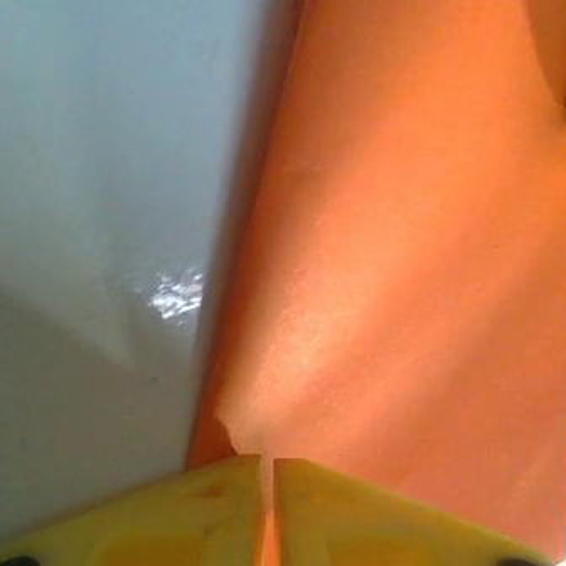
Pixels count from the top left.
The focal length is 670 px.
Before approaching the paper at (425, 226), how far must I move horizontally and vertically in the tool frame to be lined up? 2.5 cm right, 3.0 cm up
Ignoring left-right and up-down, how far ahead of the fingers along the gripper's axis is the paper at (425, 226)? 2.4 cm
